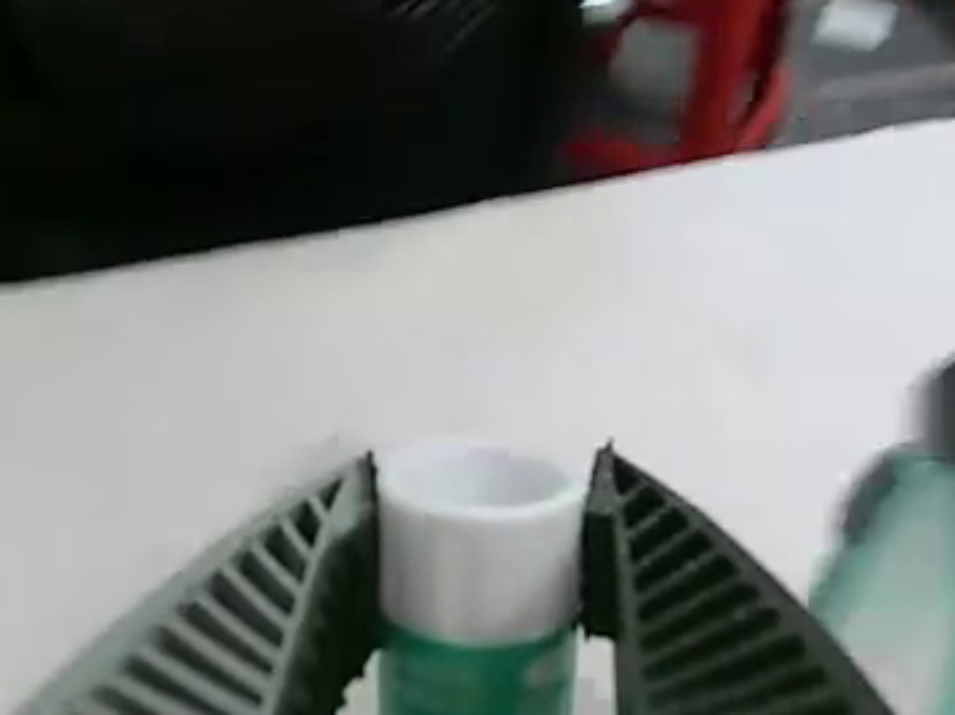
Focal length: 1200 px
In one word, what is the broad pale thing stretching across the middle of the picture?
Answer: Table
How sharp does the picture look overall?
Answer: It is rather soft and blurry, especially in the background and at the right edge.
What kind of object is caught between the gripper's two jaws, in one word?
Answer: Bottle
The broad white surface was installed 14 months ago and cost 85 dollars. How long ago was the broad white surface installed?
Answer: It was installed 14 months ago.
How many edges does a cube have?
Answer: Twelve edges
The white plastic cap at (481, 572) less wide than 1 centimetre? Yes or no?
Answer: no
